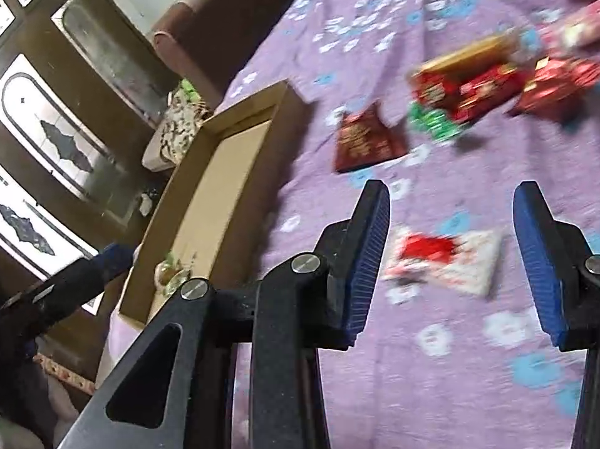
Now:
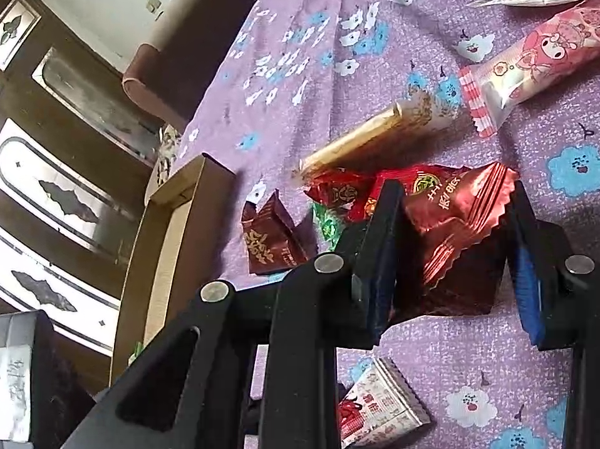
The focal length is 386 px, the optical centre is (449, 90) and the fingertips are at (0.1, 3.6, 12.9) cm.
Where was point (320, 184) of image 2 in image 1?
[432, 84]
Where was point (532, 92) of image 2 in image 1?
[590, 39]
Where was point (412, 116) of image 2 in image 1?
[509, 42]
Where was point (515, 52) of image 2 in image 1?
[580, 14]
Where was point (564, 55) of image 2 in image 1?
out of view
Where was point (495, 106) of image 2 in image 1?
[565, 47]
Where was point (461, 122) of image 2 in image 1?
[537, 59]
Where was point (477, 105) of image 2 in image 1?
[552, 46]
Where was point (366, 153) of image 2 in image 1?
[474, 64]
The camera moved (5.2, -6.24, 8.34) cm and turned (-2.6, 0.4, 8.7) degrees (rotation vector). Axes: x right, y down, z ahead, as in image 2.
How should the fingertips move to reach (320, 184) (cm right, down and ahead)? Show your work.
Same point in image 1: (432, 84)
Lens distortion: small
With the camera's turn undone = (432, 84) rotated by (2.6, -0.4, -8.7) degrees = (427, 69)
Parallax in y = 69 - 184 = -115 px
Pixels from centre = 69 - 90 = -21 px
Depth = (focal length * move down - pixels from centre * move ahead) / parallax = (386 * (-6.24) - (-21) * 8.34) / (-115) = (-2408.64 - (-175.14)) / (-115) = -2233.5 / (-115) = 19.4 cm
Right of the camera ~ -6.9 cm
Down from the camera ~ 5.1 cm
Offset = (right, down, depth) - fingertips = (-6.9, 5.1, 19.4) - (0.1, 3.6, 12.9) = (-7.0, 1.5, 6.5) cm
Would the fingertips close on that exact spot? no
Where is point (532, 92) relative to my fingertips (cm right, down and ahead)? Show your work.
Same point in image 1: (590, 39)
Lens distortion: too large to triangulate
Estimated depth ~ 16.6 cm
Right of the camera = (x - centre x) * depth / focal length = (532 - 449) * 16.6 / 386 = 3.6 cm
Down from the camera = (y - centre y) * depth / focal length = (92 - 90) * 16.6 / 386 = 0.1 cm
Offset = (right, down, depth) - fingertips = (3.6, 0.1, 16.6) - (0.1, 3.6, 12.9) = (3.5, -3.5, 3.7) cm
Would the fingertips close on that exact spot? no
